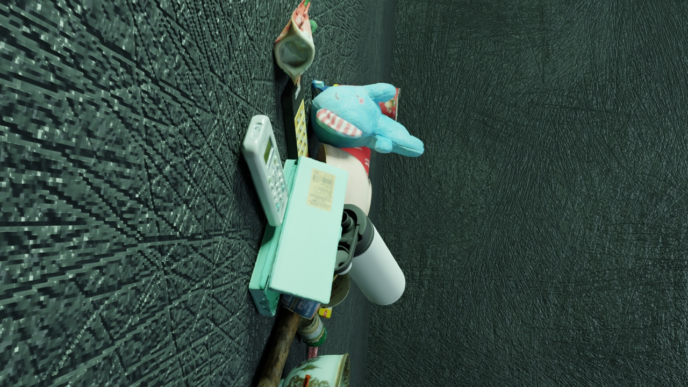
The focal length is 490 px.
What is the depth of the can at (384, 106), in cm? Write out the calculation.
Opposite edges: (333, 85), (399, 92)
True size: about 12.3 cm
Size in the image = sqrt((399 - 333)^2 + (92 - 85)^2) = 66 px
Distance = focal length * true size / size in the image = 490 * 12.3 / 66 = 91.3 cm
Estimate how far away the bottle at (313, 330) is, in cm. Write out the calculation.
Opposite edges: (302, 318), (317, 346)
True size: about 4.9 cm
Size in the image = sqrt((317 - 302)^2 + (346 - 318)^2) = 32 px
Distance = focal length * true size / size in the image = 490 * 4.9 / 32 = 75.0 cm
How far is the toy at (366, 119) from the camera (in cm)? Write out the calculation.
Opposite edges: (315, 135), (423, 143)
True size: about 16.0 cm
Size in the image = sqrt((423 - 315)^2 + (143 - 135)^2) = 108 px
Distance = focal length * true size / size in the image = 490 * 16.0 / 108 = 72.6 cm
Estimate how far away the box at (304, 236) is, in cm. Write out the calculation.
Opposite edges: (302, 157), (275, 313)
True size: about 18.4 cm
Size in the image = sqrt((302 - 275)^2 + (313 - 157)^2) = 158 px
Distance = focal length * true size / size in the image = 490 * 18.4 / 158 = 57.1 cm
